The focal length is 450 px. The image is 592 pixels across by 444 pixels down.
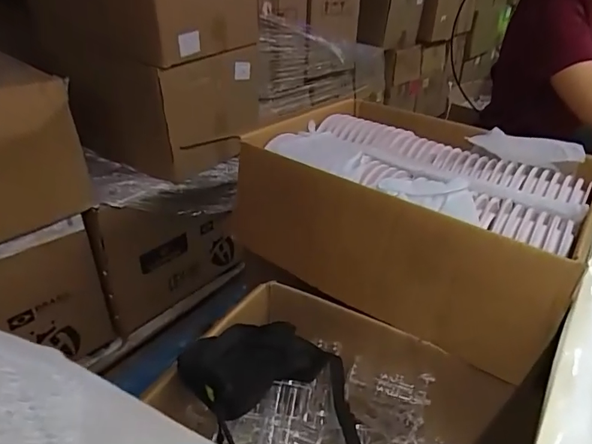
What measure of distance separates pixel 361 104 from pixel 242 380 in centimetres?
71.5

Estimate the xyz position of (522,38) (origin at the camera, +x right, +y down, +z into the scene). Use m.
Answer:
(0.543, -0.438, 1.051)

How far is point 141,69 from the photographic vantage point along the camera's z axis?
1.472 metres

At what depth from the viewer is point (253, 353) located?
0.648 metres

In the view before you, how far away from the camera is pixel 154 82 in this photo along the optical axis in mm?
1475

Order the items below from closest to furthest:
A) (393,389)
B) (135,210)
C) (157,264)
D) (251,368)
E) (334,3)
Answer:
(251,368), (393,389), (135,210), (157,264), (334,3)

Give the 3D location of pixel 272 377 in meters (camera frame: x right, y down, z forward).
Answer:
(-0.033, 0.229, 0.665)

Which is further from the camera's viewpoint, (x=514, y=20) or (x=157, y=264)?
(x=157, y=264)

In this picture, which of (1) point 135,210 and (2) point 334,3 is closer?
(1) point 135,210

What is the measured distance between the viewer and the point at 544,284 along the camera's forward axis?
552mm

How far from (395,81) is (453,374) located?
1.968 meters

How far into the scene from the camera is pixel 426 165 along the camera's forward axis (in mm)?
851

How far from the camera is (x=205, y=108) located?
164.2 cm

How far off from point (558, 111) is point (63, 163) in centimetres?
114.5

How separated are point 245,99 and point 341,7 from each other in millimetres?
531

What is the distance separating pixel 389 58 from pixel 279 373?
6.267 feet

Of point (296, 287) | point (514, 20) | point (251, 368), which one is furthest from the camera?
point (514, 20)

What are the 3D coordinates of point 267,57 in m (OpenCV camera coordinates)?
(-0.097, -0.574, 1.602)

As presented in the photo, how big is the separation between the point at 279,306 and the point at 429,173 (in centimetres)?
36.5

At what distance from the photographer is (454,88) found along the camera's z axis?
2033 millimetres

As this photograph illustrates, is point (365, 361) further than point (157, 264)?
No

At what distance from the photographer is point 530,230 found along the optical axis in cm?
68.8

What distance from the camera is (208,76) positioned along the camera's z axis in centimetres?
141.7
